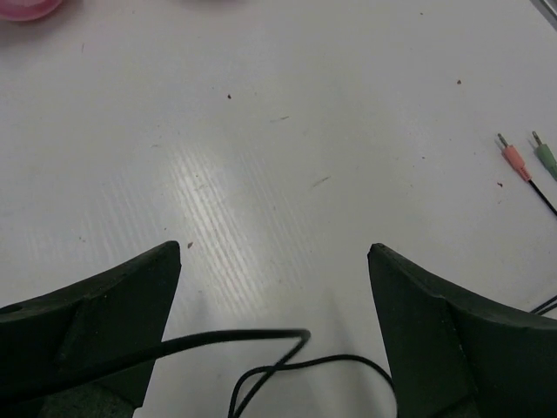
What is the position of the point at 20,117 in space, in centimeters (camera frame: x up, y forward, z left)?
(6.9, 26.3, 20.7)

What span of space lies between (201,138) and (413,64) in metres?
0.213

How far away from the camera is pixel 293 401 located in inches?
8.58

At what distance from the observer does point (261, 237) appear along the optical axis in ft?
0.826

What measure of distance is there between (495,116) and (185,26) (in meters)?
0.297

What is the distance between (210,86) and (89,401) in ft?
0.845

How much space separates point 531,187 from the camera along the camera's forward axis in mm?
292

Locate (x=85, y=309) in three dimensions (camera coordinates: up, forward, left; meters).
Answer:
(-0.024, 0.080, 0.047)

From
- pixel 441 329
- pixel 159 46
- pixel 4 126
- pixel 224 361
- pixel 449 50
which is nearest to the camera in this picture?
pixel 441 329

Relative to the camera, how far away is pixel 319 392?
22.1 centimetres

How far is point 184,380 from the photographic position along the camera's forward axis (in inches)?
8.47

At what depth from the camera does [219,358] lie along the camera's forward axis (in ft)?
0.728

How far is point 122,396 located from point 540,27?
0.481 m

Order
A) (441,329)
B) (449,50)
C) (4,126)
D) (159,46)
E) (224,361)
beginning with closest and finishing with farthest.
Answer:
(441,329) → (224,361) → (4,126) → (159,46) → (449,50)

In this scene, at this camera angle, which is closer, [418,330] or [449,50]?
[418,330]

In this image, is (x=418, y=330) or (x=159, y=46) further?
(x=159, y=46)

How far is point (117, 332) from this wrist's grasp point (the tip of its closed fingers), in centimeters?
7.0

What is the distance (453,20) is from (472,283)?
10.63 inches

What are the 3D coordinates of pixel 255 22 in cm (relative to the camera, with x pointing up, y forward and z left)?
(17.4, 32.0, 2.9)

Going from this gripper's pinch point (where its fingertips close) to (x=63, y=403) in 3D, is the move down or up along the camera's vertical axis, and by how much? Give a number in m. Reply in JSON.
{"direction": "down", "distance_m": 0.025}

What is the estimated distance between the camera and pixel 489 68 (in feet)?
1.093

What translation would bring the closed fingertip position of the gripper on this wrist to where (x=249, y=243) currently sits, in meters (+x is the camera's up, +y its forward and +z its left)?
(-0.008, 0.100, 0.021)

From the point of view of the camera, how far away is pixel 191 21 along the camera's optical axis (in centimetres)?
31.3

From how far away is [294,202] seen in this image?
264 millimetres

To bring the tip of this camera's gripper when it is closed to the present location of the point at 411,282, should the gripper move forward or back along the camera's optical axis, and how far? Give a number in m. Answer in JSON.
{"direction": "back", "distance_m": 0.051}

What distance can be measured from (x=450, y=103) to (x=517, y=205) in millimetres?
108

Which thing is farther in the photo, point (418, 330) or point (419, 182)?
point (419, 182)
